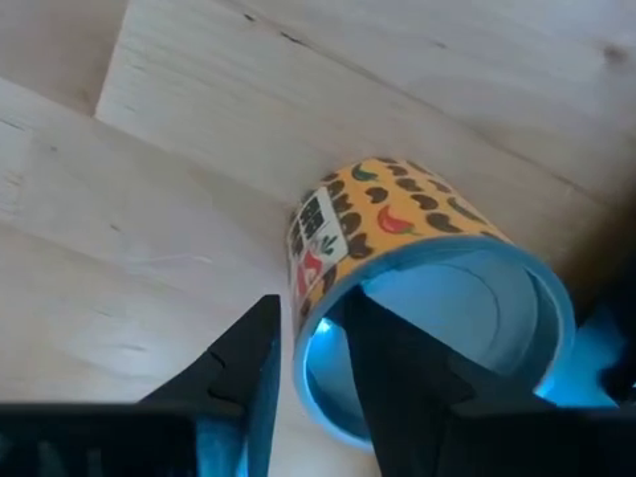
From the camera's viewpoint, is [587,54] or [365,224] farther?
[587,54]

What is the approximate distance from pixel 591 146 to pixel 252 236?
11.0 centimetres

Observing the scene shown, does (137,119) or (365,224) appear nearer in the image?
(365,224)

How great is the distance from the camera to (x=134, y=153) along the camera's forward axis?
0.400ft

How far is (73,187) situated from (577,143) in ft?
0.51

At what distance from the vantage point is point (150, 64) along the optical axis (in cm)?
11.2

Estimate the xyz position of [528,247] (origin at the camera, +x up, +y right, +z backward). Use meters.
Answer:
(-0.003, 0.072, -0.153)

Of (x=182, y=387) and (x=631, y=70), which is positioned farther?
(x=631, y=70)

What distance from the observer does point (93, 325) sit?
14.8 centimetres

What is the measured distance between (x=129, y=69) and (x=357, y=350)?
0.309 ft

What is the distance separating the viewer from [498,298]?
0.350ft

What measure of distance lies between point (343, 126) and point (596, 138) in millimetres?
79

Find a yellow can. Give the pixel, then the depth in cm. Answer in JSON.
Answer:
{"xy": [420, 298], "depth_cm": 10.9}

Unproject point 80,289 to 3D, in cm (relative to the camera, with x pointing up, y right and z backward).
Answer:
(-1.8, -8.2, -14.0)

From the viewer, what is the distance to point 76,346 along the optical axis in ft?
0.50

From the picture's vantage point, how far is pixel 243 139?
0.408ft

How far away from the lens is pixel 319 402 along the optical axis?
0.10 metres

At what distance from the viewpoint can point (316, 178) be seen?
0.435 ft
